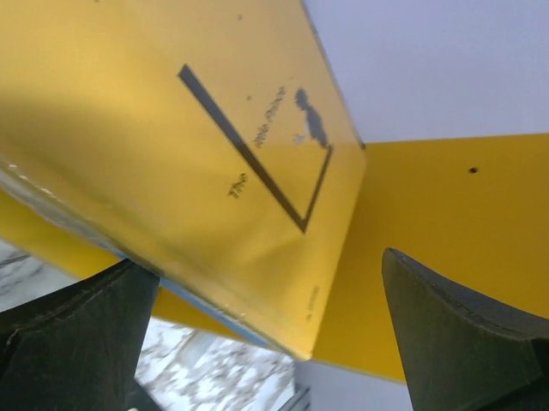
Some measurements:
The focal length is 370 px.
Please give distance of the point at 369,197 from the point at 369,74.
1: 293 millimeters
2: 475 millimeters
1: 293 millimeters
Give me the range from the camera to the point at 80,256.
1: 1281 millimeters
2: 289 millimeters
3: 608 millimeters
2: 289 millimeters
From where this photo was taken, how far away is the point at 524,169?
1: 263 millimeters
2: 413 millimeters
1: 263 millimeters
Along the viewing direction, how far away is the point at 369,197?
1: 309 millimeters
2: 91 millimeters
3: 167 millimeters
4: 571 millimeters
1: 309 millimeters
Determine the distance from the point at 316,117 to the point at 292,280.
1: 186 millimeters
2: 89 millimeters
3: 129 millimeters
2: 89 millimeters
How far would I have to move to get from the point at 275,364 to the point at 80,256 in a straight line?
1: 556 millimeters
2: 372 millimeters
2: 372 millimeters
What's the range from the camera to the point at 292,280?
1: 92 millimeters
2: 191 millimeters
2: 191 millimeters
